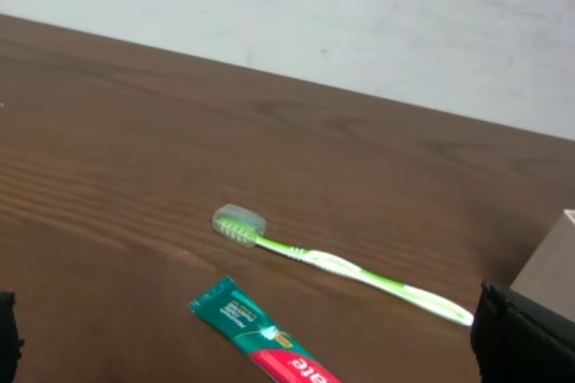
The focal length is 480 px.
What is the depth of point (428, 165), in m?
0.495
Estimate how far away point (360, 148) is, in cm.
50.1
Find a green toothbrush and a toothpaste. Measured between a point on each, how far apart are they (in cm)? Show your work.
Green toothbrush: pixel (238, 223), depth ≈ 35.5 cm
Toothpaste: pixel (224, 307), depth ≈ 29.1 cm
Gap in the image plane ≈ 4.1 cm
Depth gap = 35.5 - 29.1 = 6.4 cm
Total distance = sqrt(gap in the image plane^2 + depth gap^2) = sqrt(4.1^2 + 6.4^2) = 7.6 cm
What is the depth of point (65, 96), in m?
0.489
